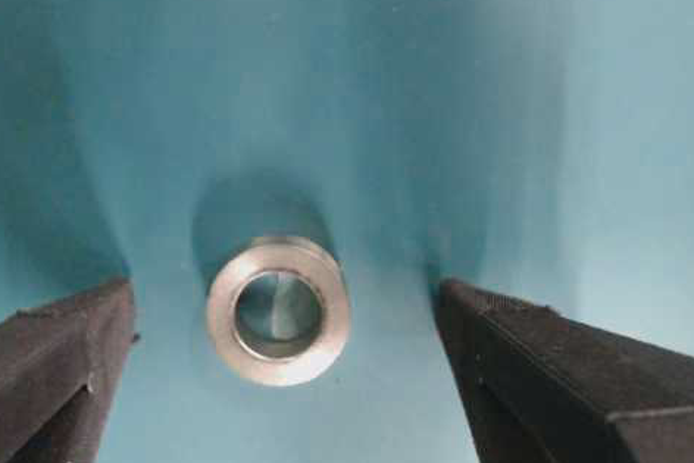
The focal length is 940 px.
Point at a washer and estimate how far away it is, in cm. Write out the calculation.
Position in the image: (277, 363)
Edge pixels: (277, 237), (277, 385)
Size in the image = 385 - 237 = 148 px
Physical size ~ 2.3 cm
Distance = focal length * physical size / size in the image = 940 * 2.3 / 148 = 14.6 cm
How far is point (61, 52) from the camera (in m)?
0.144
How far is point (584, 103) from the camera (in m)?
0.148
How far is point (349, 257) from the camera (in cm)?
15.0
